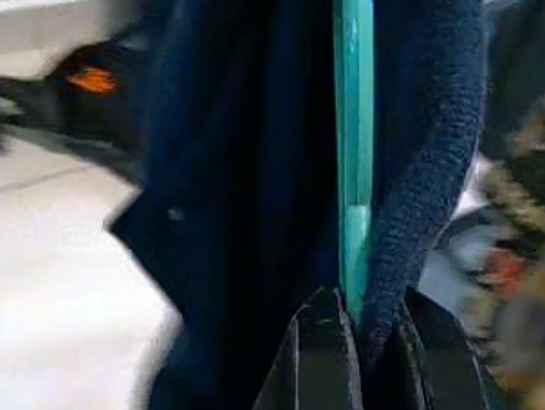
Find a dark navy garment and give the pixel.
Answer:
[235, 201]

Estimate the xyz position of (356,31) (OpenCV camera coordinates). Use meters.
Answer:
(0.012, -0.025, 0.103)

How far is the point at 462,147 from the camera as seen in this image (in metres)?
0.094

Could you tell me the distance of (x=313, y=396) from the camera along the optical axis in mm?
74

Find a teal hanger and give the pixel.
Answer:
(352, 58)

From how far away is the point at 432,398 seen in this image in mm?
75

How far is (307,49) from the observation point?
125 millimetres

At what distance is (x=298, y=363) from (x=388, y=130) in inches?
1.55

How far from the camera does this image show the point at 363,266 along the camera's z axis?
0.091 m

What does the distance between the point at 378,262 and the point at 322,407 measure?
0.89 inches

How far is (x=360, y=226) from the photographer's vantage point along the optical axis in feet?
0.310

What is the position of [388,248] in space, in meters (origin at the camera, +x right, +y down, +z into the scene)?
(0.014, 0.005, 0.089)

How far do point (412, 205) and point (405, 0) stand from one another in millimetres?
33

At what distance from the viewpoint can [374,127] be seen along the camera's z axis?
105 mm

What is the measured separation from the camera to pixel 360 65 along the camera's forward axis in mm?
103
